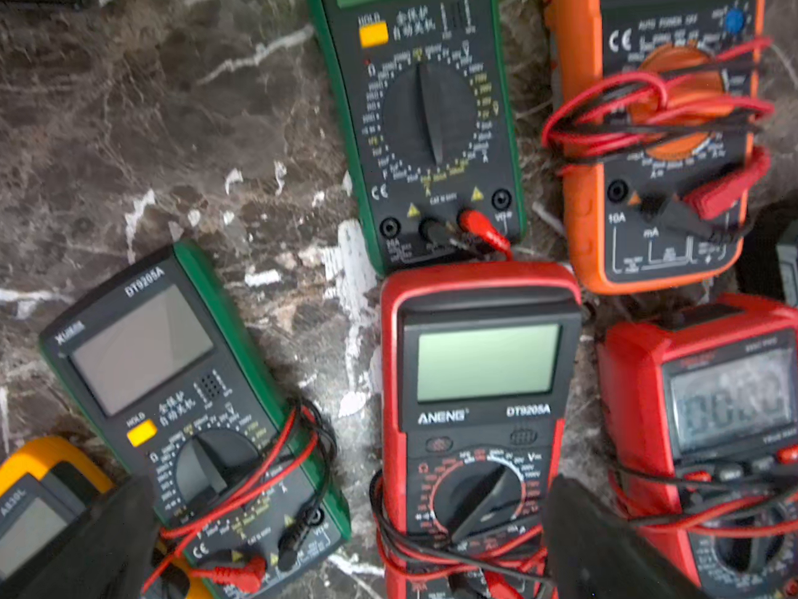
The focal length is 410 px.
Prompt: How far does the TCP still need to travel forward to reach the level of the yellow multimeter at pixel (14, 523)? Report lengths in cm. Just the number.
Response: 6.4

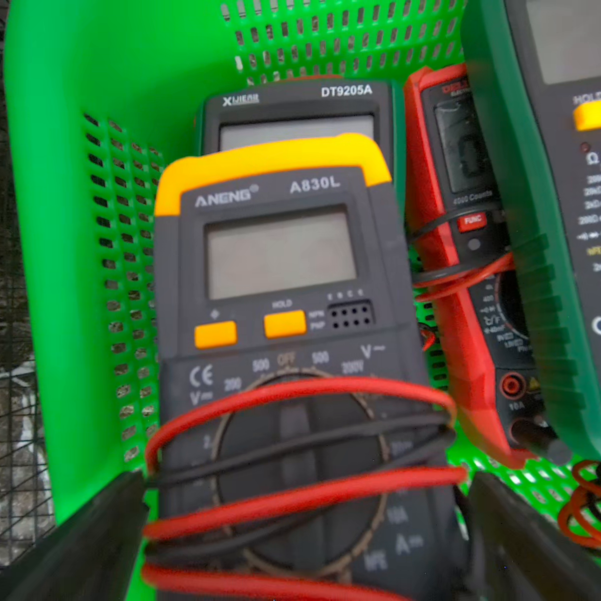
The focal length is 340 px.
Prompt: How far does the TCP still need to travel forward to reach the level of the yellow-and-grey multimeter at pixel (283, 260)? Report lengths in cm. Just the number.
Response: 2.3

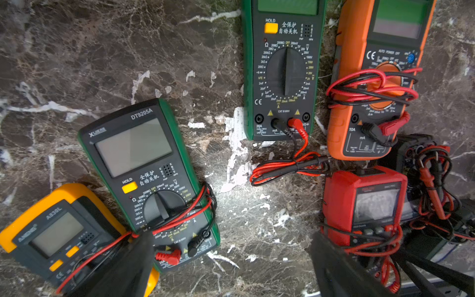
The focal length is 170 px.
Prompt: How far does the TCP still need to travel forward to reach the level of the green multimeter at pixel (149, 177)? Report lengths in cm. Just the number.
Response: 7.5

